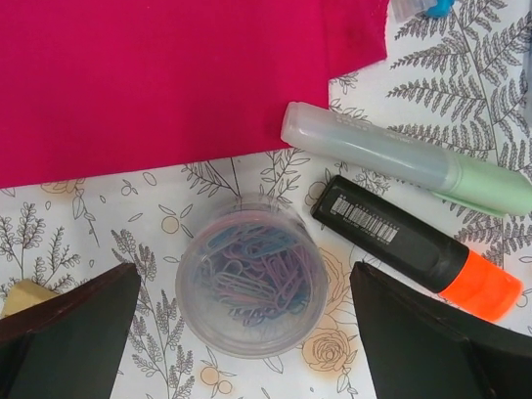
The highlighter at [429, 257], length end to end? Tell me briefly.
Best guess, 10.6 cm.
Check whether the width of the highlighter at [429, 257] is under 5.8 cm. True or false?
True.
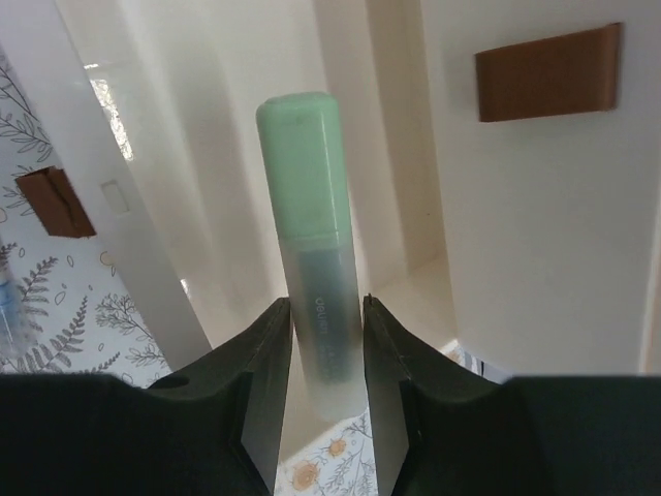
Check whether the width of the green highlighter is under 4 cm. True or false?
True.
